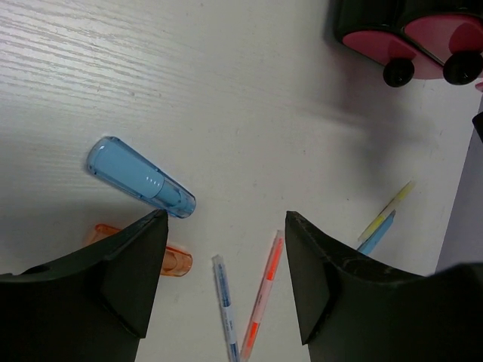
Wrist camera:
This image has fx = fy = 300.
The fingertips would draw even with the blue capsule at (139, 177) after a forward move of 0.046 m.
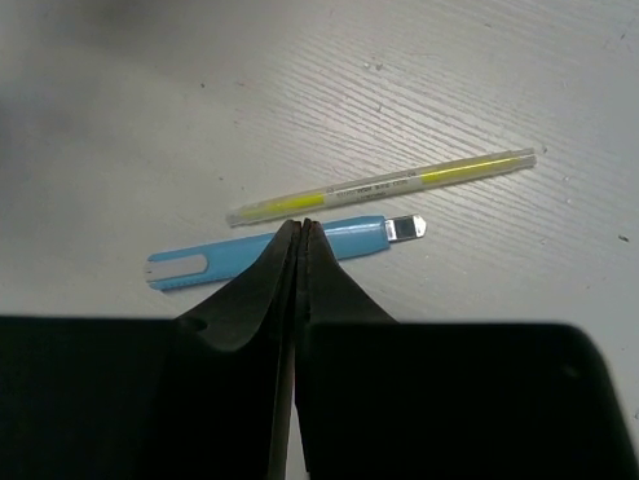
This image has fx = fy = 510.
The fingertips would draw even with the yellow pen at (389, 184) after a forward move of 0.070 m.
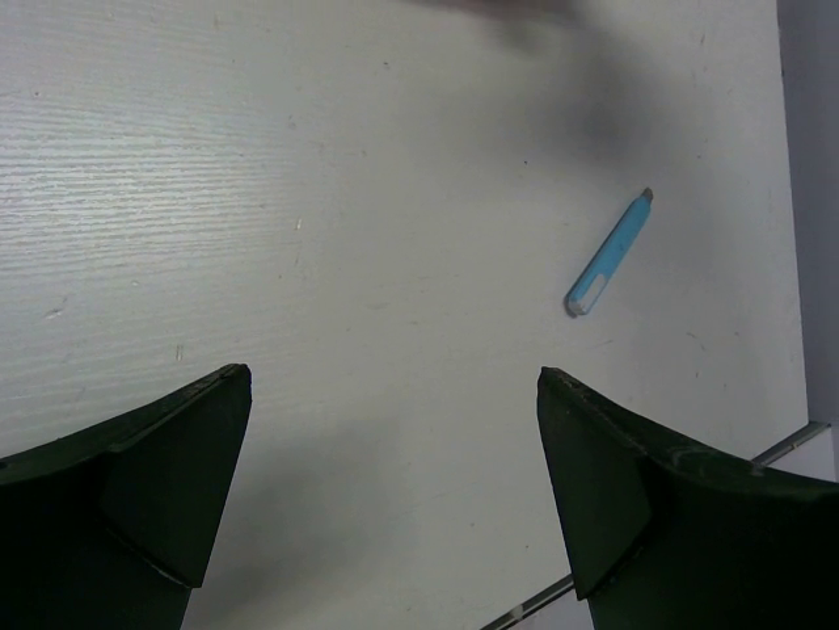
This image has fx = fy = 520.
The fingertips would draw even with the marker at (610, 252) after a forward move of 0.196 m.
